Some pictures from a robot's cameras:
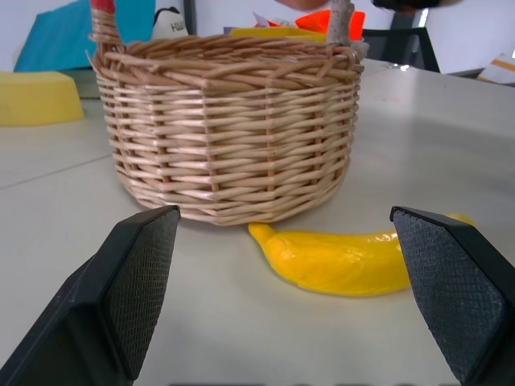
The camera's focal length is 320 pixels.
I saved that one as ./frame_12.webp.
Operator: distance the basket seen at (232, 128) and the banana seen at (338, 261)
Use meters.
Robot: About 0.093 meters.
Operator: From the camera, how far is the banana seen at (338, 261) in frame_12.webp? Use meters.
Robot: About 0.168 meters.
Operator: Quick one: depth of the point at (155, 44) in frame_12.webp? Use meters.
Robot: About 0.277 meters.
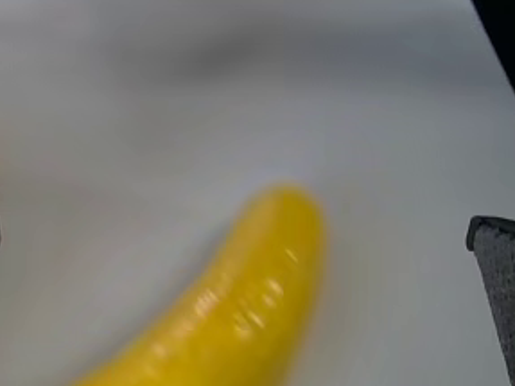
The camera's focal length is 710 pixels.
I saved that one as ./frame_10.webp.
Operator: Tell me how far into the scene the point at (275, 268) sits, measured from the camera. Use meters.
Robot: About 0.180 meters.
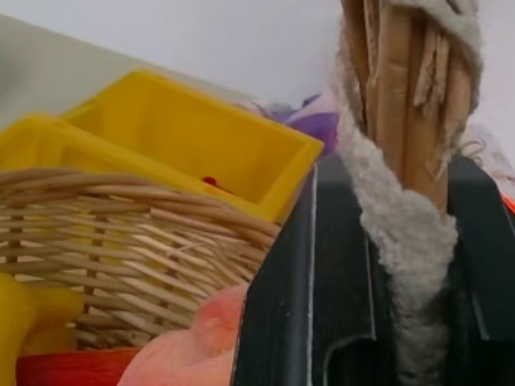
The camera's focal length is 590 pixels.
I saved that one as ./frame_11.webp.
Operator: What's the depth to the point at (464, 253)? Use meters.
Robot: About 0.062 meters.
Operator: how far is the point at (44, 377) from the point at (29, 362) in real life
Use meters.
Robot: About 0.008 meters.
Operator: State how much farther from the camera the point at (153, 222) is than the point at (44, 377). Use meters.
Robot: About 0.034 meters.
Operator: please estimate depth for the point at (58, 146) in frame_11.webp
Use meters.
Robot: About 0.393 meters.
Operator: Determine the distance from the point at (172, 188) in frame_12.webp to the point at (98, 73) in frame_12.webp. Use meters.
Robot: About 0.091 meters.
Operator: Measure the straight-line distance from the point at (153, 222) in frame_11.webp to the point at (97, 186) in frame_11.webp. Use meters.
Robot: About 0.026 meters.
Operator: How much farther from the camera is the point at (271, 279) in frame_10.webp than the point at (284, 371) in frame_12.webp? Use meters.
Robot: 0.035 meters.
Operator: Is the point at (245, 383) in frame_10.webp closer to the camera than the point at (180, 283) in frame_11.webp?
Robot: Yep.
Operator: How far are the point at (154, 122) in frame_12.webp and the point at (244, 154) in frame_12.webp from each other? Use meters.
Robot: About 0.056 meters.
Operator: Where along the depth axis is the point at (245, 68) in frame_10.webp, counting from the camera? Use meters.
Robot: About 0.309 meters.
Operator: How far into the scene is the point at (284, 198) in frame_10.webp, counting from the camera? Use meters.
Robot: About 0.207 meters.
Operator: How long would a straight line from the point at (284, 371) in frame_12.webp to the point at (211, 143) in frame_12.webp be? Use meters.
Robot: About 0.122 meters.
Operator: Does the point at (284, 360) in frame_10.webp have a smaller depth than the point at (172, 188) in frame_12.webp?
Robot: Yep.
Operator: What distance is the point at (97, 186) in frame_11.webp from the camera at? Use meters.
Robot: About 0.241 meters.
